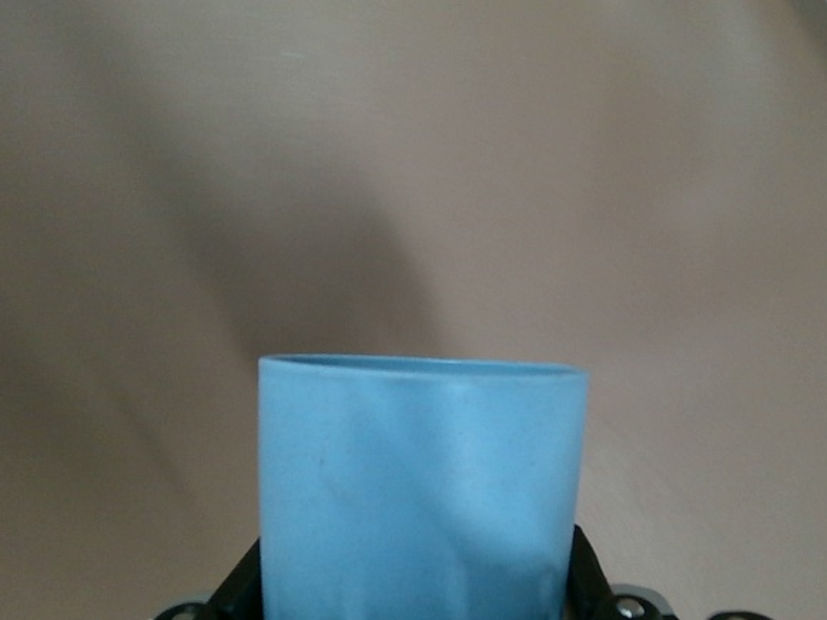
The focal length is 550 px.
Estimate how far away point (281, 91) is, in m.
0.309
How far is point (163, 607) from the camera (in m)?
0.302
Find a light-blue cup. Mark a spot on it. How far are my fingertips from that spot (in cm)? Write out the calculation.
Where the fingertips would meet: at (423, 545), depth ≈ 16.4 cm
Light-blue cup: at (419, 478), depth ≈ 9.8 cm
Ahead = object depth − fingertip depth = 9.8 − 16.4 = -6.6 cm
Right of the fingertips ≈ 0.4 cm
Down from the fingertips ≈ -3.6 cm
Distance = √(ahead² + right² + down²) = √((-6.6)² + 0.4² + (-3.6)²) = 7.5 cm
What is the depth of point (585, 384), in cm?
20.9
